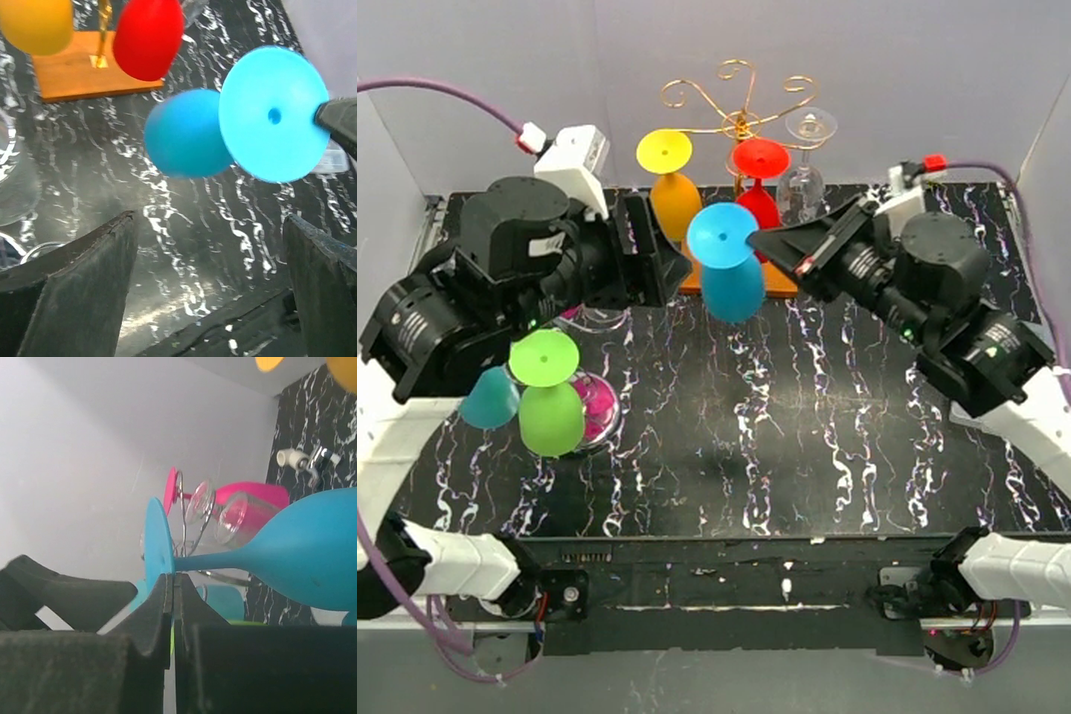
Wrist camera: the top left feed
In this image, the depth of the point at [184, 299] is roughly 55.4cm.
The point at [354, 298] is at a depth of 6.9cm.
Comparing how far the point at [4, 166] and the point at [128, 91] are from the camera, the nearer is the point at [4, 166].
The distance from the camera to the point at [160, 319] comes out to 53.4cm.
